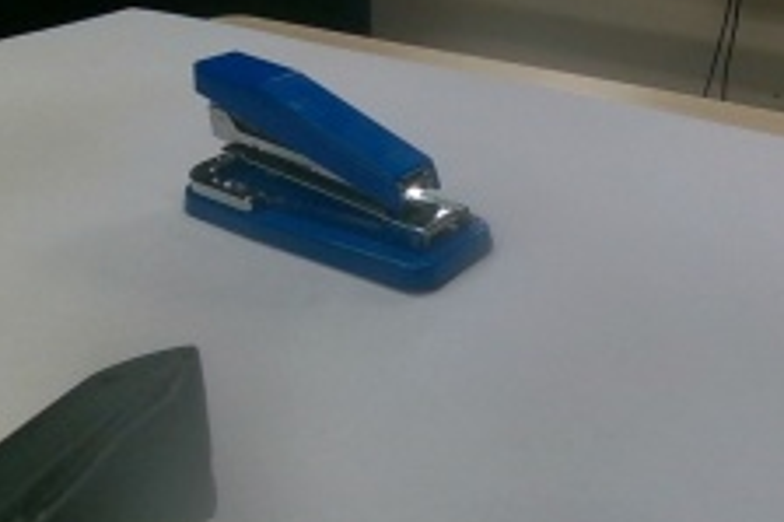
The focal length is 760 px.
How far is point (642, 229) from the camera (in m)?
0.313
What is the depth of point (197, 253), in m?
0.295
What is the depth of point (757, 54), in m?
1.400
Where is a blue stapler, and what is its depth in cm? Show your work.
Pixel: (316, 183)
Edge pixels: (305, 254), (358, 113)
Apparent span = √((358 − 305)² + (254 − 113)²) = 151 px
Real span ≈ 5.7 cm
Depth = focal length × real span ÷ apparent span = 760 × 5.7 ÷ 151 = 28.7 cm
